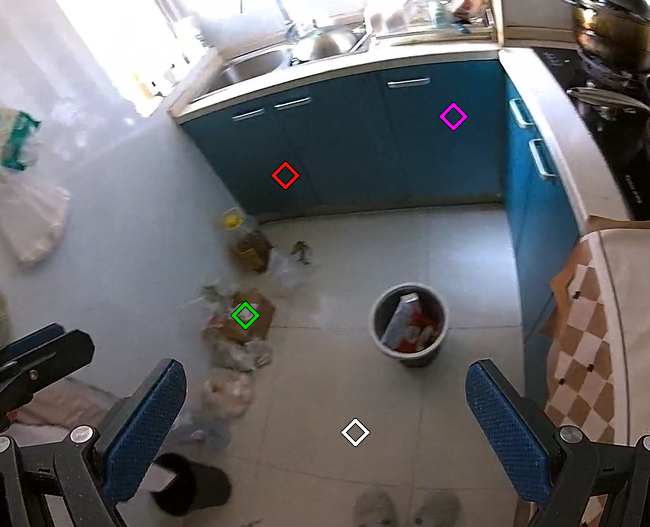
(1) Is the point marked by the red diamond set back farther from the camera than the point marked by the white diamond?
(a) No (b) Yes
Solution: b
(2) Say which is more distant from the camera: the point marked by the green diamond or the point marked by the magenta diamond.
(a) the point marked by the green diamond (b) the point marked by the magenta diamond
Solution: a
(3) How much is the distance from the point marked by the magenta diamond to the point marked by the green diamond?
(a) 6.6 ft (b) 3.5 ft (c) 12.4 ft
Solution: b
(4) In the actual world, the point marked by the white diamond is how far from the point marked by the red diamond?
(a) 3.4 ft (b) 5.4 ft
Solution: a
